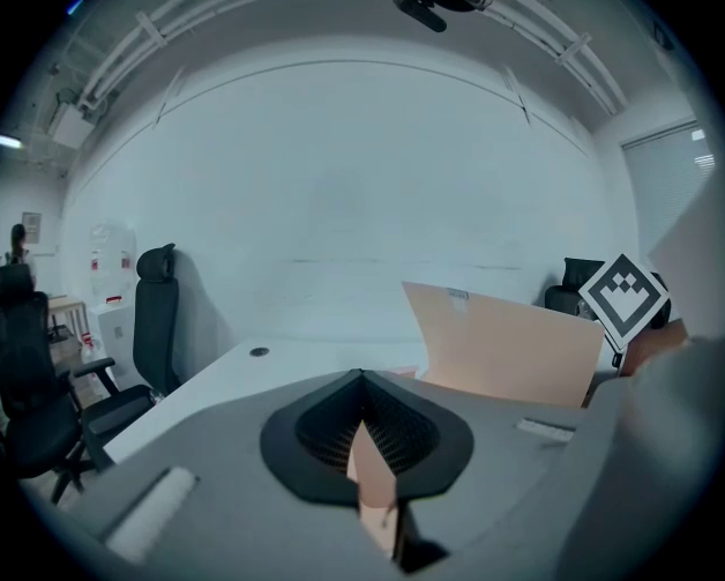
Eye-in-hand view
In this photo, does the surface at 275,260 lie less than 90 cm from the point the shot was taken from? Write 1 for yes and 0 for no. 1
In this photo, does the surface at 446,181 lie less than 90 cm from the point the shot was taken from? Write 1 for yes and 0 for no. 1
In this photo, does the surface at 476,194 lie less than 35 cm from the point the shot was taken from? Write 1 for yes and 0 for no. 0
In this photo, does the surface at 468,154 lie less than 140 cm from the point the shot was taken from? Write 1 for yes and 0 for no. 1
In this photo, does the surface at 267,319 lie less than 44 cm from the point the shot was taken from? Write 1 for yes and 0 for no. 0
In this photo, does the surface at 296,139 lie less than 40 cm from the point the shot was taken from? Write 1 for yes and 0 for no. 0
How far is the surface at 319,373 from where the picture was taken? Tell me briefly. Around 44.8 cm.
